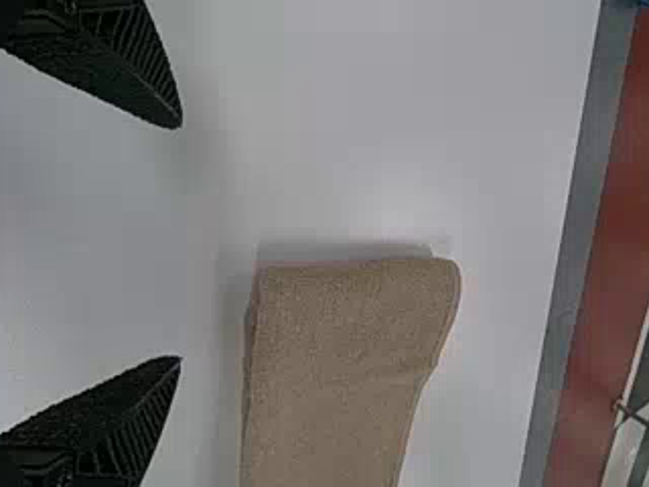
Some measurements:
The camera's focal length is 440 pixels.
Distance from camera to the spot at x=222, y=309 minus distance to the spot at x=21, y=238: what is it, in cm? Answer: The gap is 6.5 cm.
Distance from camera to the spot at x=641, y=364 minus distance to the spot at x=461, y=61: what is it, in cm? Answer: The gap is 251.3 cm.
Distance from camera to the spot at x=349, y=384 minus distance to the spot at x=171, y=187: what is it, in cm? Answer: The gap is 9.2 cm.
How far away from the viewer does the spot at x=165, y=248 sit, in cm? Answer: Depth: 26.1 cm.
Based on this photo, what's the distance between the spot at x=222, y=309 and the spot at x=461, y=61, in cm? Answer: Close to 24.3 cm.
